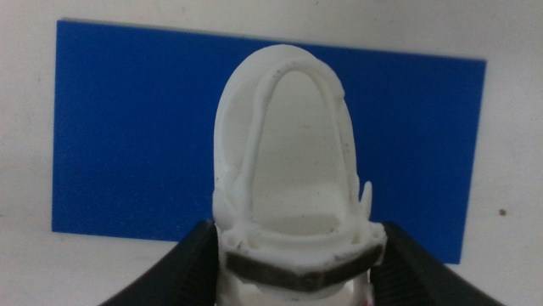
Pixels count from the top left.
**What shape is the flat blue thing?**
It is a rectangle.

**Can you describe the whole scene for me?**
A white shoe-like object is in the middle of the view, with dark, blurry gripper fingers around its lower end. Behind it is a flat blue rectangle lying on a pale, whitish surface.

**Who's farther from the camera here, the surface at [27, 54] or the shoe @ [288, 184]?**
The surface at [27, 54].

**Which one is closer to the lens, the surface at [460, 252] or the surface at [235, 247], in this image?**
The surface at [235, 247].

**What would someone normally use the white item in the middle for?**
Wearing on a foot.

